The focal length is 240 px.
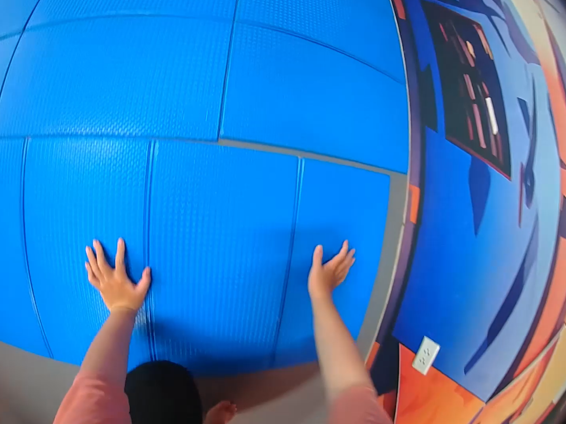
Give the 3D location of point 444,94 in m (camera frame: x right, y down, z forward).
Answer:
(0.544, -0.369, 0.592)

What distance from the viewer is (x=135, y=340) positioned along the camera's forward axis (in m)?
0.462

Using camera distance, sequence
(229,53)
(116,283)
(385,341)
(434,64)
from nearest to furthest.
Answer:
(116,283) → (229,53) → (434,64) → (385,341)

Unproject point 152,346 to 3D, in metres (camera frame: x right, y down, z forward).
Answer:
(-0.320, 0.351, 0.488)

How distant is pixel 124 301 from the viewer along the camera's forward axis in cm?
41.7

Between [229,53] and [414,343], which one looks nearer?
[229,53]

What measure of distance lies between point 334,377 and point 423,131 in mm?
760

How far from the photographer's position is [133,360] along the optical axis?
1.479 ft

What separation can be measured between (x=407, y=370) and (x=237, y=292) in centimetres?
67.8

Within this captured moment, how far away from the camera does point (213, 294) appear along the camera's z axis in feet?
1.754

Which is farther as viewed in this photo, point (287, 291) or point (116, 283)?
point (287, 291)

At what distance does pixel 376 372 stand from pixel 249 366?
543 mm

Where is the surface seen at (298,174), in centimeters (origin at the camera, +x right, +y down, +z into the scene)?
(3.9, -8.9, 58.3)

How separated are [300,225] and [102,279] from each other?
0.480 metres

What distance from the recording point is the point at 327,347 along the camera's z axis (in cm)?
43.2

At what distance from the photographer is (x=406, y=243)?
0.765 metres

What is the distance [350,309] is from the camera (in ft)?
2.269

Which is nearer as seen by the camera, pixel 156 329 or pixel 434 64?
pixel 156 329

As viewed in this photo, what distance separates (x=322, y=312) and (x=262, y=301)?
0.168 meters

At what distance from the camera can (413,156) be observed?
0.748 meters

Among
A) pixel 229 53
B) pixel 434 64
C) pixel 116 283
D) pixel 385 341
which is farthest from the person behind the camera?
pixel 385 341

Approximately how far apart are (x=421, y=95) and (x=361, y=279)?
25.68 inches

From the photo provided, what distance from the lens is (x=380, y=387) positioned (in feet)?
2.377
